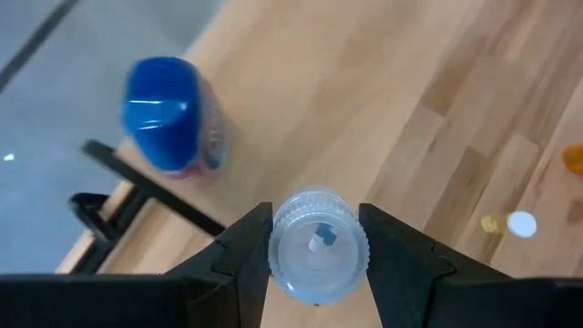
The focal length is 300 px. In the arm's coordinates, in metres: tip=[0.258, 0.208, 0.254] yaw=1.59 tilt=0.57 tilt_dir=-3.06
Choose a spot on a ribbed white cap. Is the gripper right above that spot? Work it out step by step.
Ribbed white cap: at (317, 246)
Where the gripper would land: (320, 217)
Offset right in the image ≈ -0.002 m
Offset up in the image ≈ -0.010 m
Image right, in the arm's axes = (cos(yaw), sin(yaw)) = (cos(1.59), sin(1.59)) = (-0.019, 1.000)
Image up, in the arm's axes = (-sin(yaw), cos(yaw)) = (-1.000, -0.019)
Move = offset right · image right + offset up · image up = -0.002 · (-0.019, 1.000) + (-0.010) · (-1.000, -0.019) = (0.010, -0.002) m
Target = tip + move = (0.258, 0.208) + (0.010, -0.002) = (0.268, 0.206) m
Distance to move = √(0.010² + (-0.002)²) = 0.010 m
Lined up (within 0.02 m)? 0.010 < 0.02, so yes
